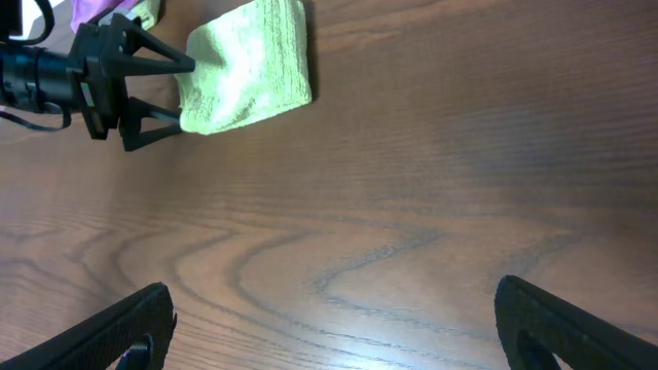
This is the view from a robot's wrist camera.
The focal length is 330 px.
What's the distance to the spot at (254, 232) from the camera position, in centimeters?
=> The estimated depth of the spot at (254, 232) from the camera is 32 centimeters.
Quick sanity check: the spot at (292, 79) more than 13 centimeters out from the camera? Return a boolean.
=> true
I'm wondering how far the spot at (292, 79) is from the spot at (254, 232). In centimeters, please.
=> The actual distance between the spot at (254, 232) and the spot at (292, 79) is close to 15 centimeters.
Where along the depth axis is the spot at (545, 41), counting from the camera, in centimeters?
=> The distance between the lens and the spot at (545, 41) is 24 centimeters.
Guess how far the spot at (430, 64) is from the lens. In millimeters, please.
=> The spot at (430, 64) appears at a camera distance of 275 millimeters.
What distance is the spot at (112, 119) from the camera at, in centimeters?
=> The spot at (112, 119) appears at a camera distance of 35 centimeters.
